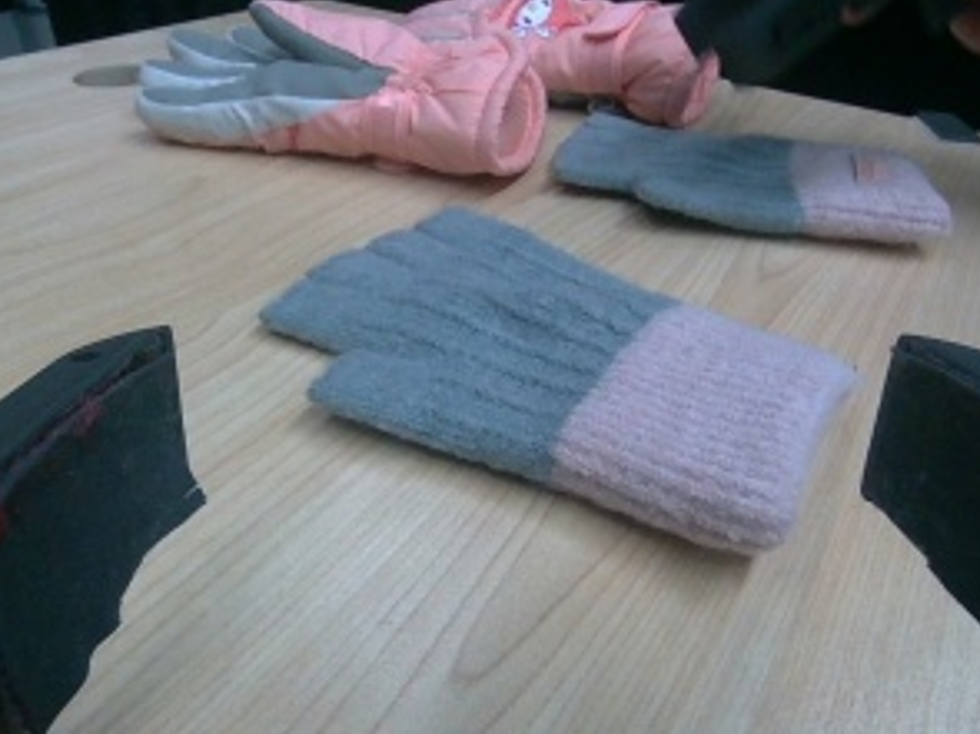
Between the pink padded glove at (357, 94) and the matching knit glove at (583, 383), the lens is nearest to the matching knit glove.
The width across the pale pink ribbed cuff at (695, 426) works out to 51 millimetres.
